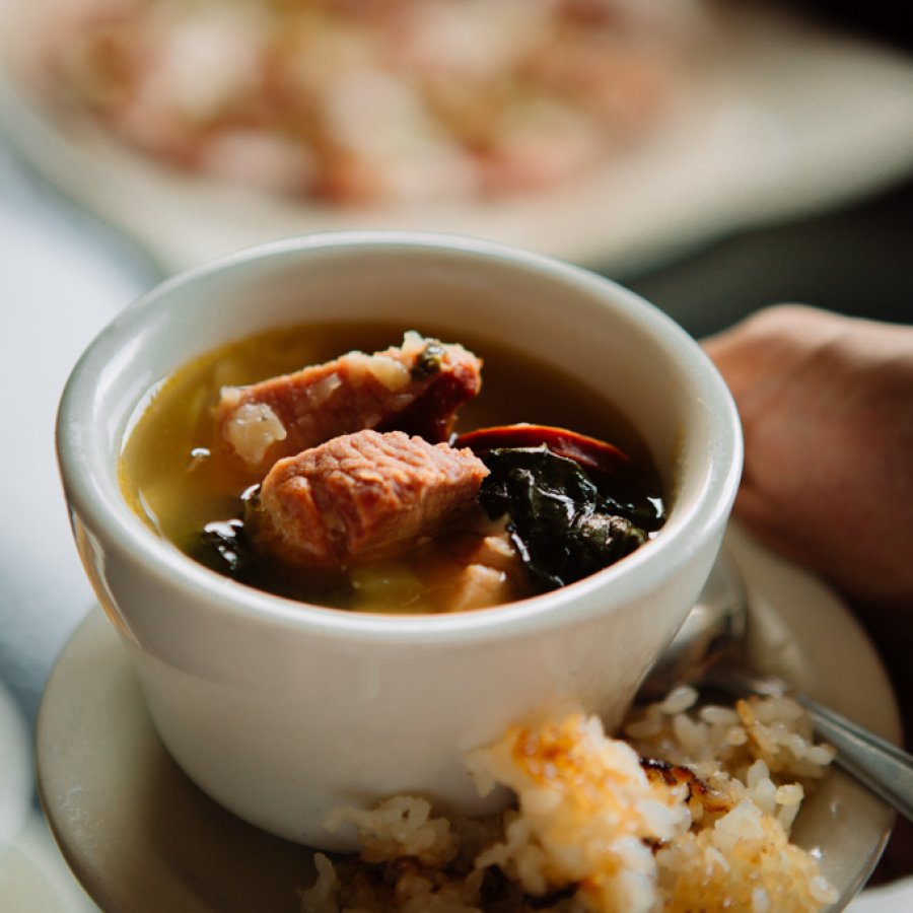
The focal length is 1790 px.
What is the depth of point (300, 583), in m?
0.27
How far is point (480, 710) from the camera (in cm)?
25.3
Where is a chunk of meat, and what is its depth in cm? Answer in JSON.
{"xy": [350, 399], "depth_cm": 29.0}
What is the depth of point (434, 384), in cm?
29.1
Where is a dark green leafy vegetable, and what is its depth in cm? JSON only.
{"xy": [561, 515], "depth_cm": 27.8}
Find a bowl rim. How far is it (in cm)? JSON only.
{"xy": [375, 625], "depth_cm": 24.4}
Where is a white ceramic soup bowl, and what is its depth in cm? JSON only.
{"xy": [357, 669], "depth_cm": 24.5}
